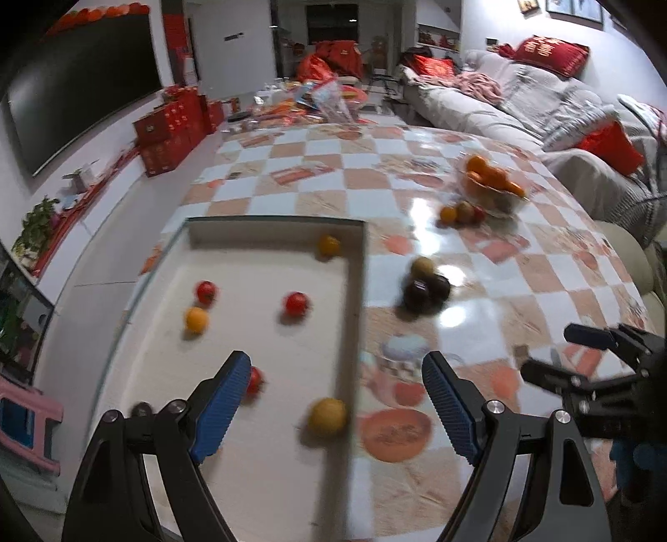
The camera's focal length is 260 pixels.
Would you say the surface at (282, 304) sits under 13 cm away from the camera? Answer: no
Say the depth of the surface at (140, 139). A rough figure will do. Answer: 142 cm
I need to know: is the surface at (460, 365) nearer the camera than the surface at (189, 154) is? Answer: yes
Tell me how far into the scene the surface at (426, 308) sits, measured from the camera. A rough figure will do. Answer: 22 cm
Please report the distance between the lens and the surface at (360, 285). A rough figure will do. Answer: 22 cm
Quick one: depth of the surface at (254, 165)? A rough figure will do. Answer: 40 cm
